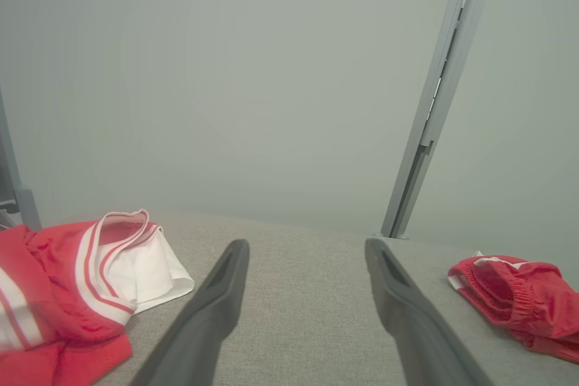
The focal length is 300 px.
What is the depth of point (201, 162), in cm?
69.5
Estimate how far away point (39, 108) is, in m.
0.629
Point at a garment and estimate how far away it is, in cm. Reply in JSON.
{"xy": [569, 325], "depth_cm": 26.3}
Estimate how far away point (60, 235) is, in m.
0.267
